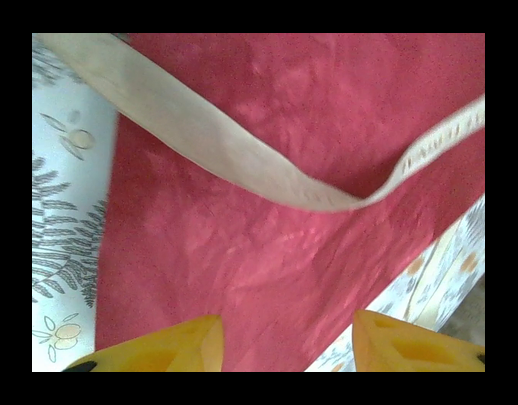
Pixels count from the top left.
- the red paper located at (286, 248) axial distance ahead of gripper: 0.07 metres
